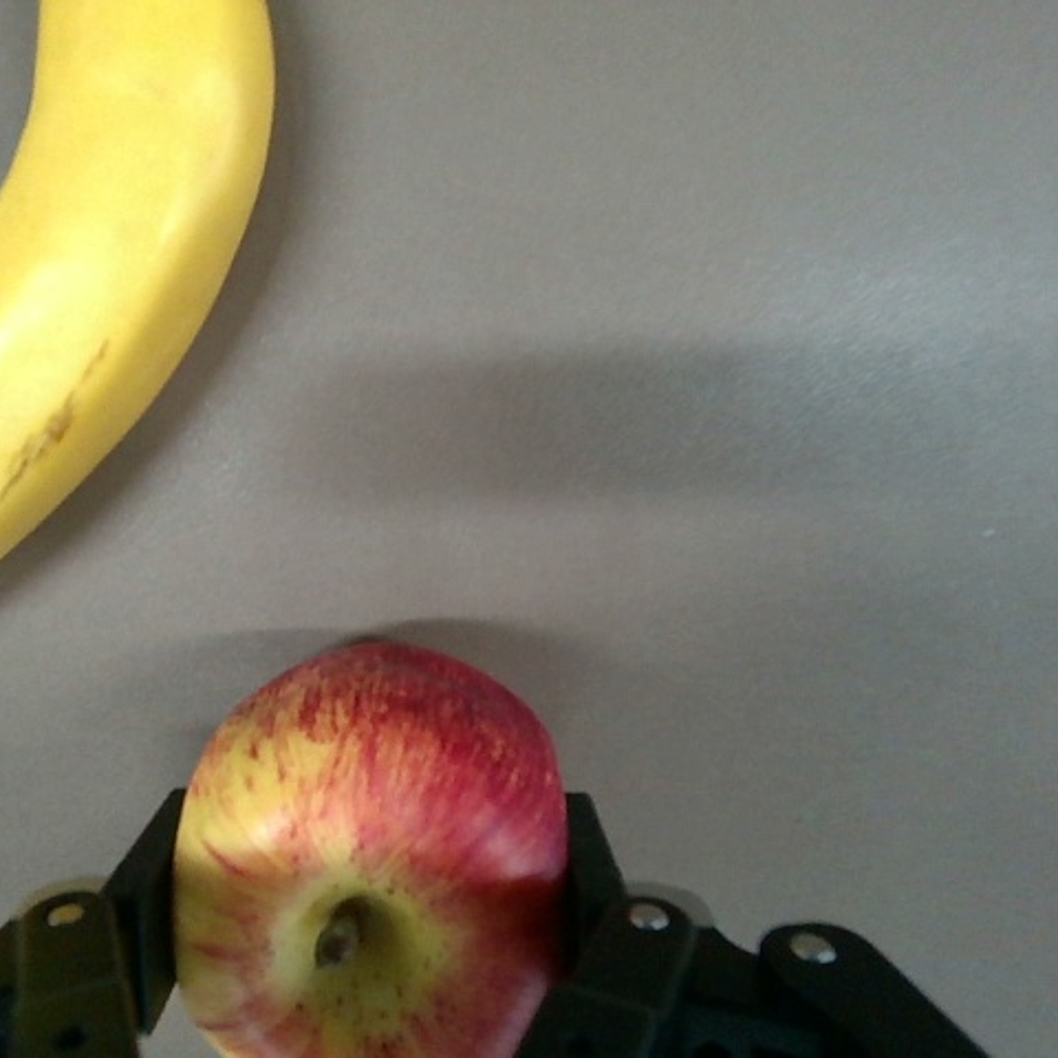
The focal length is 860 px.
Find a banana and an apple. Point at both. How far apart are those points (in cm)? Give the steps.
Banana: at (69, 309), depth ≈ 13.6 cm
Apple: at (373, 836), depth ≈ 12.1 cm
Offset in the image plane ≈ 9.3 cm
Depth offset = 13.6 - 12.1 = 1.5 cm
Straight-line distance = √(offset in the image plane² + depth offset²) = √(9.3² + 1.5²) = 9.4 cm
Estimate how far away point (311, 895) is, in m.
0.12
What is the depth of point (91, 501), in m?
0.18
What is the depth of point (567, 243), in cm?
17.4
